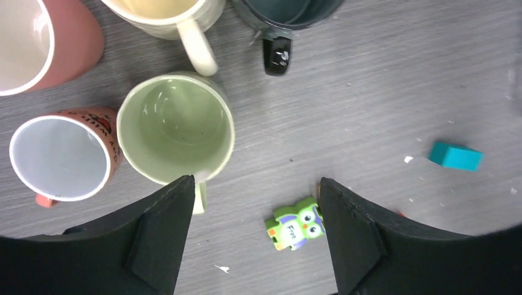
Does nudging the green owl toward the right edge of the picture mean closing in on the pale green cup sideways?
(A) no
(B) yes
(A) no
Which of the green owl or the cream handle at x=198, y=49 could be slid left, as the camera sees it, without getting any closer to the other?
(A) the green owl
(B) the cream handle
(B) the cream handle
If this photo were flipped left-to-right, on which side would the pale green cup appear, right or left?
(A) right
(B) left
(A) right
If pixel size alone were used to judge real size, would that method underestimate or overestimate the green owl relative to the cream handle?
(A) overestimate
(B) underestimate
(B) underestimate
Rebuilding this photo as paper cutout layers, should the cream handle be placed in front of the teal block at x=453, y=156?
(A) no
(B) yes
(B) yes
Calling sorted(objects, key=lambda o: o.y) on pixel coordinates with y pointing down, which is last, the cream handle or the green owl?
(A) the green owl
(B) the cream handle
(A) the green owl
